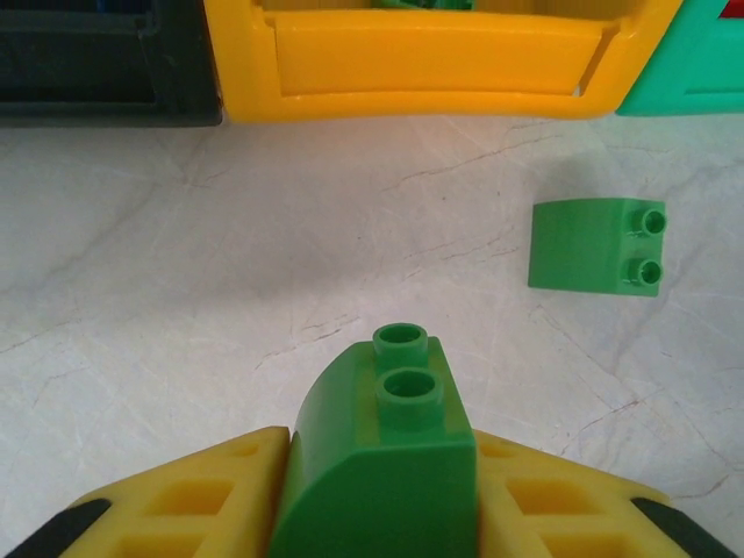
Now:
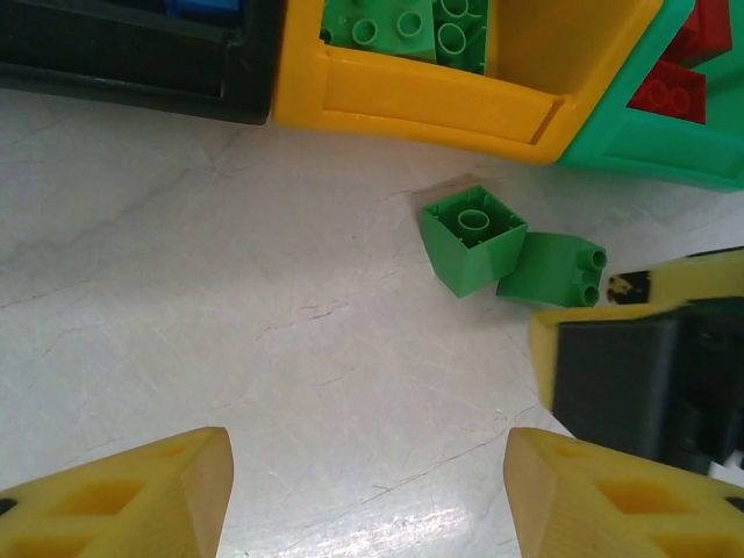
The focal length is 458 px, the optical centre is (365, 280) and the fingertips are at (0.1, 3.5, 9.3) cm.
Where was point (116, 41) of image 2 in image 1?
[13, 55]
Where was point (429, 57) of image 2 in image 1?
[413, 2]
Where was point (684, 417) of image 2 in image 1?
out of view
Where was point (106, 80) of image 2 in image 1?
[18, 104]
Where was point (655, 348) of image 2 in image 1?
out of view
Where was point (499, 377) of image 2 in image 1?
[556, 386]
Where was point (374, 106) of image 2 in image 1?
[349, 80]
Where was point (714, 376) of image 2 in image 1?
out of view
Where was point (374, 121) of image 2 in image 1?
[353, 99]
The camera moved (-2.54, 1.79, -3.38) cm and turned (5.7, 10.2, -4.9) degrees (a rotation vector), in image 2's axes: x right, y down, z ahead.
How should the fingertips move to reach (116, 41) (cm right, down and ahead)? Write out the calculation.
In image 1: (13, 55)
Lens distortion: small
Without the rotation = (13, 55) rotated by (-5.7, -10.2, 4.9) degrees = (-92, 42)
Parallax in x = -92 - 116 = -208 px
Pixels from centre = -92 - 365 = -457 px
Depth = (focal length * move right - pixels from centre * move ahead) / parallax = (458 * (-2.54) - (-457) * (-3.38)) / (-208) = (-1163.32 - 1544.66) / (-208) = -2707.98 / (-208) = 13.0 cm
Right of the camera ~ -7.2 cm
Down from the camera ~ -6.9 cm
From the fingertips = (right, down, depth) - fingertips = (-7.2, -6.9, 13.0) - (0.1, 3.5, 9.3) = (-7.3, -10.4, 3.7) cm
Between the fingers? no
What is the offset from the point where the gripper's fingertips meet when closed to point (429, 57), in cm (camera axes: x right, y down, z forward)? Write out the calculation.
In image 1: (413, 2)
Lens distortion: small
Without the rotation = (413, 2) rotated by (-5.7, -10.2, 4.9) degrees = (351, 64)
Parallax in x = 351 - 429 = -78 px
Pixels from centre = 351 - 365 = -14 px
Depth = (focal length * move right - pixels from centre * move ahead) / parallax = (458 * (-2.54) - (-14) * (-3.38)) / (-78) = (-1163.32 - 47.32) / (-78) = -1210.64 / (-78) = 15.5 cm
Right of the camera = (x - centre x) * depth / focal length = (429 - 365) * 15.5 / 458 = 2.2 cm
Down from the camera = (y - centre y) * depth / focal length = (57 - 280) * 15.5 / 458 = -7.5 cm
From the fingertips = (right, down, depth) - fingertips = (2.2, -7.5, 15.5) - (0.1, 3.5, 9.3) = (2.1, -11.0, 6.2) cm
Between the fingers? no
